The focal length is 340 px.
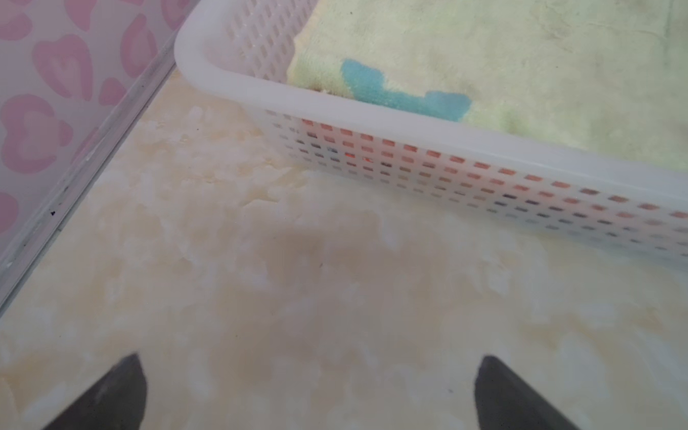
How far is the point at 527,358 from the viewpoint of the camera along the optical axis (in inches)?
7.87

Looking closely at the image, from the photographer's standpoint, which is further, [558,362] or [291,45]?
[291,45]

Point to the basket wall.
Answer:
[358,107]

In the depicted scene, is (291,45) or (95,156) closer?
(291,45)

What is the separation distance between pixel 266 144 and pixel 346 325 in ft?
0.452

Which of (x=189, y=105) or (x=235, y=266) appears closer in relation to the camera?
(x=235, y=266)

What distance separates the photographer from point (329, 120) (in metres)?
0.140

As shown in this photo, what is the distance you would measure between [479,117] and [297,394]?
0.162 metres

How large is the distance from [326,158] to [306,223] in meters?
0.043

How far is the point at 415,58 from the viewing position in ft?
0.665

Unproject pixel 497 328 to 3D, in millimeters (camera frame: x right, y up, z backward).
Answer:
(83, -57, -206)

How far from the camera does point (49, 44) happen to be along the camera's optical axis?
25.5 centimetres

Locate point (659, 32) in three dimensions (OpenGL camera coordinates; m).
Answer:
(0.179, 0.099, -0.208)

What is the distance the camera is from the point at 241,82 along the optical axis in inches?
5.76

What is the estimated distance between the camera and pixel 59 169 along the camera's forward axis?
0.293 m

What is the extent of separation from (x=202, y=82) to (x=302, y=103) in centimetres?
4.9

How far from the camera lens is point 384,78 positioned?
6.78 inches

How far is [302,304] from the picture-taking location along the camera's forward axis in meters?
0.209
